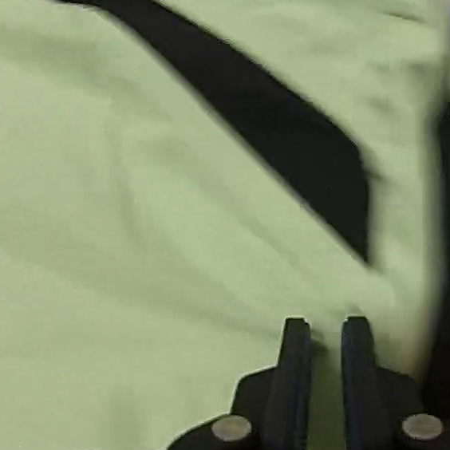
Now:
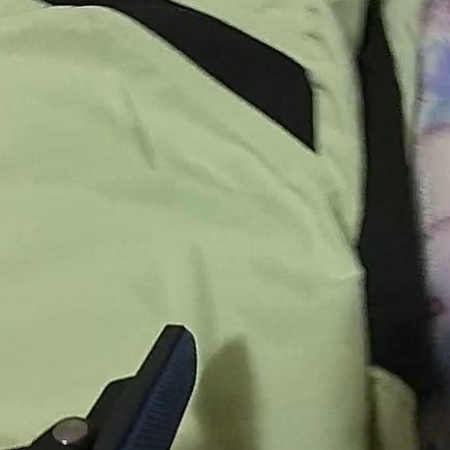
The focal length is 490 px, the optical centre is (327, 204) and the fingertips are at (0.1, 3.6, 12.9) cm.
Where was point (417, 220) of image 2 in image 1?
out of view
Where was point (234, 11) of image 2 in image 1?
[270, 48]
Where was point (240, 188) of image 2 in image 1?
[260, 300]
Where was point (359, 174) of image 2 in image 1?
[429, 313]
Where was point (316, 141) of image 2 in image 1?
[371, 256]
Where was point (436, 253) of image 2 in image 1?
out of view
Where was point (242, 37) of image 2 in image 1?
[277, 86]
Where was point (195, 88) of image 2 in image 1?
[209, 146]
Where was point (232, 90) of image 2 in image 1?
[261, 160]
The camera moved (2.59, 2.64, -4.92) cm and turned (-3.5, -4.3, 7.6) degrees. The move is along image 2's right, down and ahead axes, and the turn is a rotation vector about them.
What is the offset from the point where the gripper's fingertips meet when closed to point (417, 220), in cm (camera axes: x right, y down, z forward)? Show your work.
Same point in image 1: out of view, so can't triangulate
Depth by eye ≈ 17.1 cm
Right of the camera = (x − centre x) × depth / focal length = (417 − 327) × 17.1 / 490 = 3.1 cm
Down from the camera = (y − centre y) × depth / focal length = (220 − 204) × 17.1 / 490 = 0.6 cm
From the fingertips = (right, down, depth) − fingertips = (3.1, 0.6, 17.1) − (0.1, 3.6, 12.9) = (3.0, -3.0, 4.2) cm
Between the fingers? no
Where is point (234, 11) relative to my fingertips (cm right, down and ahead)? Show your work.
Same point in image 1: (270, 48)
Lens distortion: too large to triangulate
Depth by eye ≈ 20.3 cm
Right of the camera ≈ -4.1 cm
Down from the camera ≈ -8.6 cm
From the fingertips = (right, down, depth) − fingertips = (-4.1, -8.6, 20.3) − (0.1, 3.6, 12.9) = (-4.2, -12.2, 7.4) cm
Between the fingers? no
